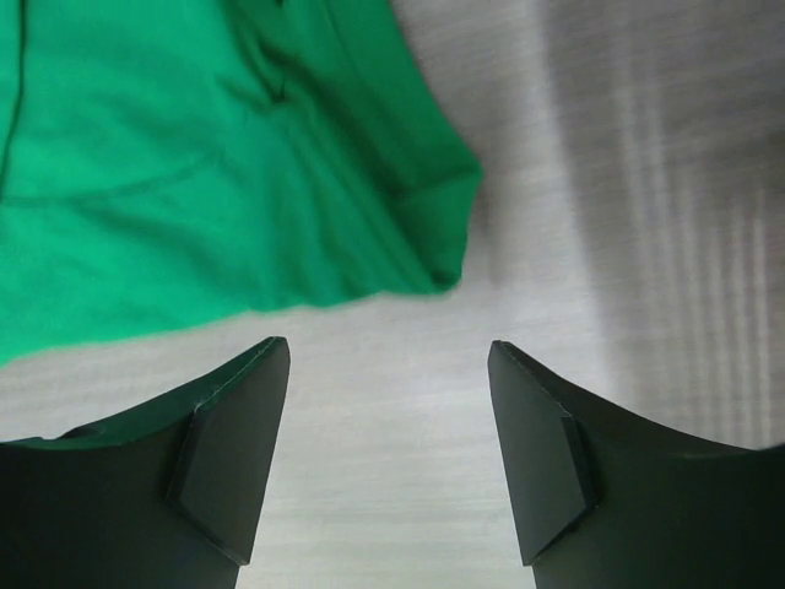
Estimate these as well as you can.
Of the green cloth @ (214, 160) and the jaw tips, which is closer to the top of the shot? The green cloth @ (214, 160).
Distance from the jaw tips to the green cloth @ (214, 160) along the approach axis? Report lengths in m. 0.057 m.
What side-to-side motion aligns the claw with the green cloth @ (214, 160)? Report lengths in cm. 5.9 cm to the left.
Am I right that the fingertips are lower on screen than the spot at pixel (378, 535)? No.
